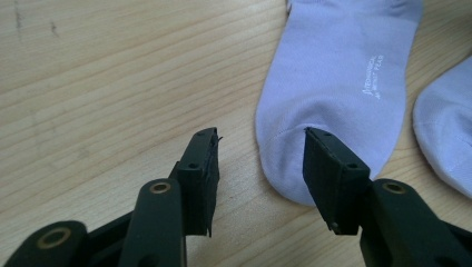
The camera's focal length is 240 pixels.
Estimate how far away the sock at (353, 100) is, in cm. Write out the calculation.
Real size ≈ 8.0 cm
Endpoints: (264, 85), (403, 109)
Size in pixels = √((403 - 264)² + (109 - 85)²) = 141 px
Distance = focal length × real size / size in pixels = 240 × 8.0 / 141 = 13.6 cm
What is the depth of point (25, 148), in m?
0.129
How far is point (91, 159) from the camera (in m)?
0.127
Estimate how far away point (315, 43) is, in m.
0.159
